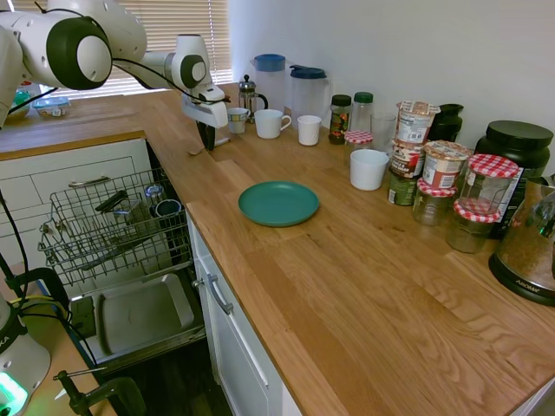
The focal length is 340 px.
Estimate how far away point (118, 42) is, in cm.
64.1
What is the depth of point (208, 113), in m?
1.025
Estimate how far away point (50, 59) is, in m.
0.503
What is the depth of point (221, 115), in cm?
100.8
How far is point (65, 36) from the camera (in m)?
0.494
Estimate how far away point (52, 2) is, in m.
0.568
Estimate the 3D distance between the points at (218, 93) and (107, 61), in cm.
46.4
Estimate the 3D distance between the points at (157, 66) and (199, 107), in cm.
18.8
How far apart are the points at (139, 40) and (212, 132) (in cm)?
42.4
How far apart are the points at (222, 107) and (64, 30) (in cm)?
53.1
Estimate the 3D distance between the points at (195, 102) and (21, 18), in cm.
53.7
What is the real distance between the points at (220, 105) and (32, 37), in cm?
53.9
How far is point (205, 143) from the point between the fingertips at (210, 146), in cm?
2.1
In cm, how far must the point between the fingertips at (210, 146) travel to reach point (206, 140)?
2.4
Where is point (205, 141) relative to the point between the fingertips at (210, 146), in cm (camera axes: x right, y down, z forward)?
-1.7, -1.7, -0.3
